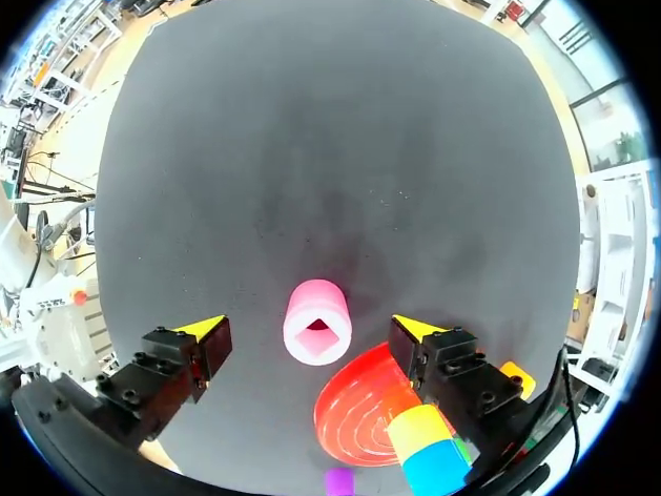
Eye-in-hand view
is the camera less than 90 millimetres away from point (x=330, y=200)
no
is the camera less than 40 millimetres away from point (x=217, y=367)
no
is the camera less than 400 millimetres away from point (x=300, y=230)
yes
is the camera less than 81 millimetres away from point (x=234, y=218)
no
is the camera less than 400 millimetres away from point (x=233, y=253)
yes
is the camera less than 100 millimetres away from point (x=348, y=372)
no
